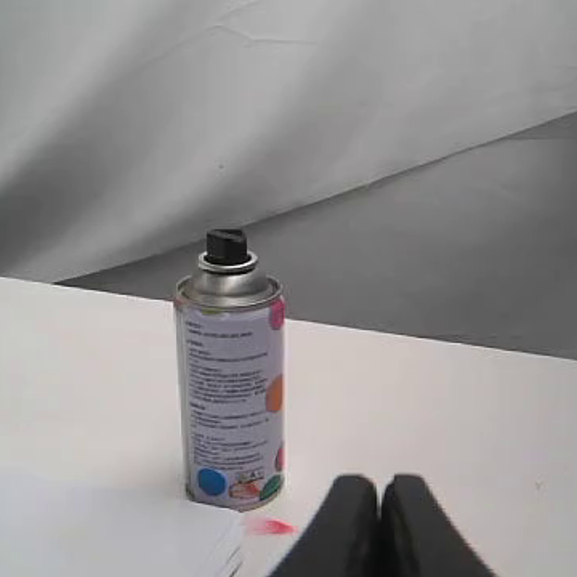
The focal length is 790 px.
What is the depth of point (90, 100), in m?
1.02
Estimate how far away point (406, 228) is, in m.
1.05
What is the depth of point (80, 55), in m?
1.00
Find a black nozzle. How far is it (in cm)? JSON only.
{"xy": [225, 244], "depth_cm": 43.1}
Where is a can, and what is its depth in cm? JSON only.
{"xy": [231, 308], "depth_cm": 42.3}
